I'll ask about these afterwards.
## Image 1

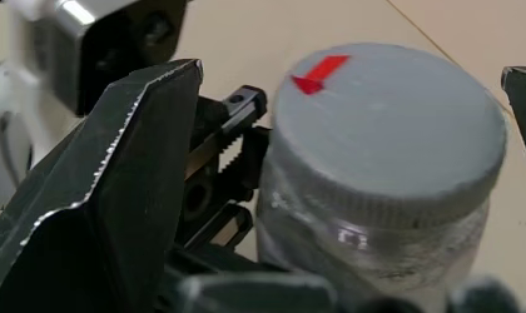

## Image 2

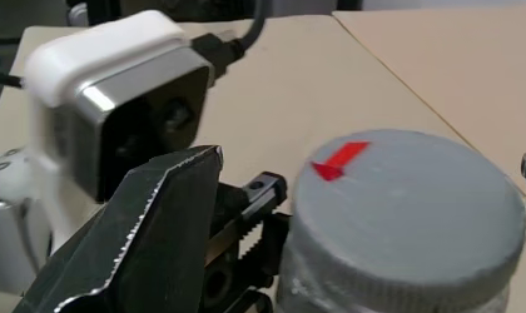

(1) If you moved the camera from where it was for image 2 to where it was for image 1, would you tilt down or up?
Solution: down
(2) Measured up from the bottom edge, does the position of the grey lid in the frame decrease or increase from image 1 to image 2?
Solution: decrease
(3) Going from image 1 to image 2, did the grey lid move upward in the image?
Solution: no
